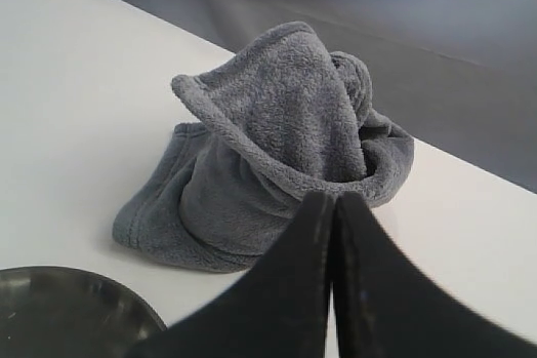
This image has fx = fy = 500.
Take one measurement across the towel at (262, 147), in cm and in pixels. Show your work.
True span ≈ 24.3 cm
Edge pixels: (114, 222), (373, 93)
Span in the image = √((373 - 114)² + (222 - 93)²) = 289 px
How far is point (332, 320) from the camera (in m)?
0.389
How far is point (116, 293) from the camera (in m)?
0.389
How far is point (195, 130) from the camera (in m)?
0.538
